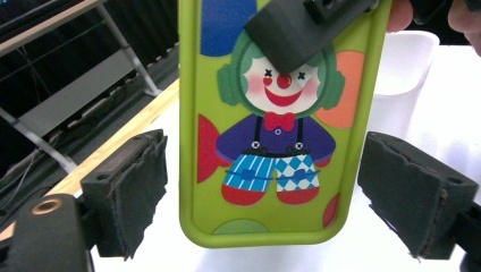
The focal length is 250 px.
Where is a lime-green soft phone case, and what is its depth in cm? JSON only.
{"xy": [272, 126], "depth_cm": 9.0}
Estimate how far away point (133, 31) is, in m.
2.038
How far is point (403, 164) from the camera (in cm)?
6.9
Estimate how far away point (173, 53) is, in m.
2.333
